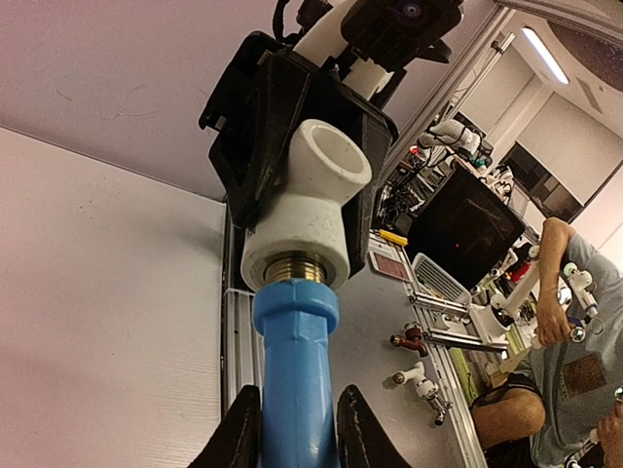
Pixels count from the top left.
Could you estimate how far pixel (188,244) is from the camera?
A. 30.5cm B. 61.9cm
B
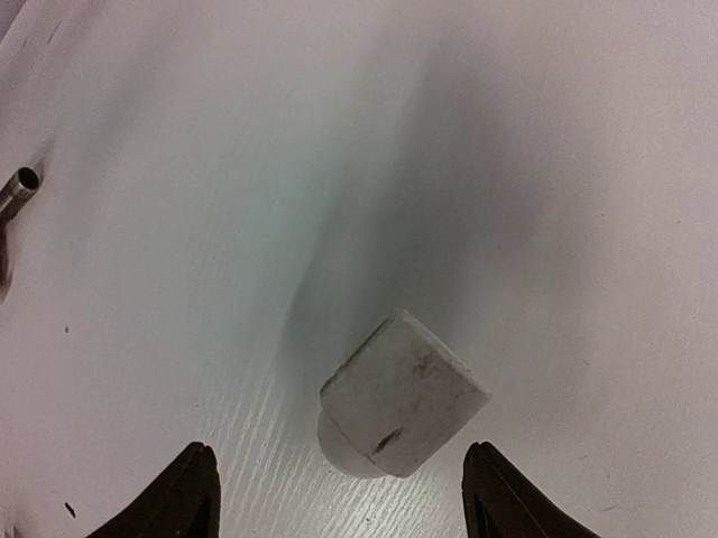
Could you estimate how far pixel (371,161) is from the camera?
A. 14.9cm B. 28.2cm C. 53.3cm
A
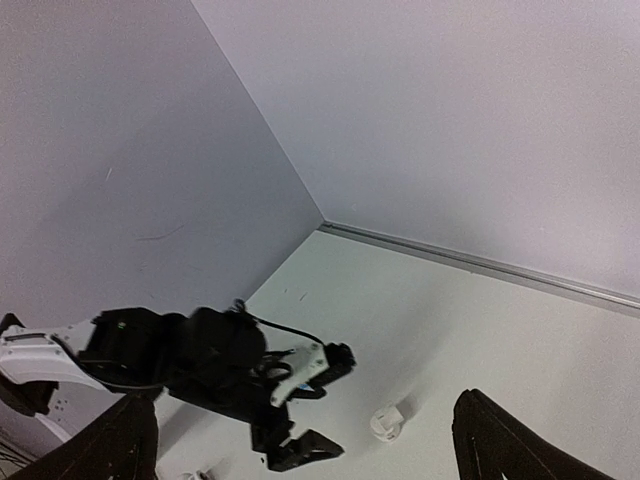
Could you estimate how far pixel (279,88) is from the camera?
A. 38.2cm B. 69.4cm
B
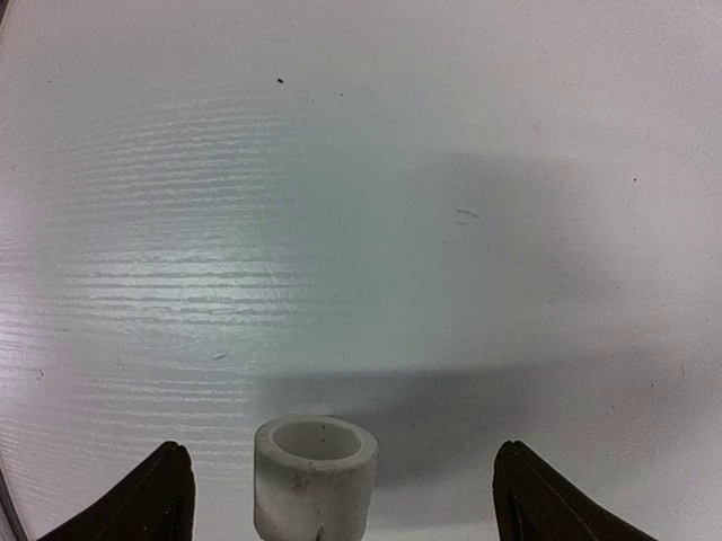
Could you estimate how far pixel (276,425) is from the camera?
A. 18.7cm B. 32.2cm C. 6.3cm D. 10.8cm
D
